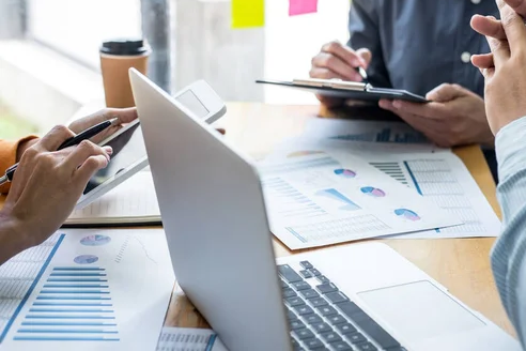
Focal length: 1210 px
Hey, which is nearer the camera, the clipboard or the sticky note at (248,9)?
clipboard

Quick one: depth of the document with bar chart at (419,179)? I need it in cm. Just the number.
164

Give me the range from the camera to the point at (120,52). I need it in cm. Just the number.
183

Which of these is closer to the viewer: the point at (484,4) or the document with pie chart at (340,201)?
document with pie chart at (340,201)

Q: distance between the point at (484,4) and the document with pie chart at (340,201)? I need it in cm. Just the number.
55

